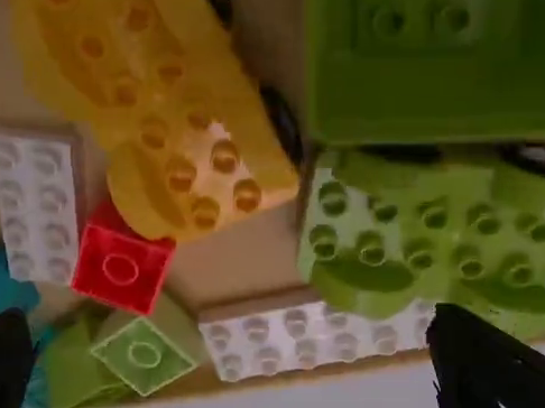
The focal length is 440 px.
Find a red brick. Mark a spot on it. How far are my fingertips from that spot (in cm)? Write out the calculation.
Where the fingertips would meet: pixel (232, 331), depth ≈ 9.5 cm
Red brick: pixel (121, 267), depth ≈ 16.0 cm
Ahead = object depth − fingertip depth = 16.0 − 9.5 = 6.5 cm
Right of the fingertips ≈ -4.0 cm
Down from the fingertips ≈ 0.0 cm
Distance = √(ahead² + right² + down²) = √(6.5² + (-4.0)² + 0.0²) = 7.6 cm
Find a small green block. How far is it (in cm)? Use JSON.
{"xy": [145, 353], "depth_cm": 17.6}
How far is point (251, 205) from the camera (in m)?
0.14
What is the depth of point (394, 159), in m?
0.13
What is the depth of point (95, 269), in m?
0.16
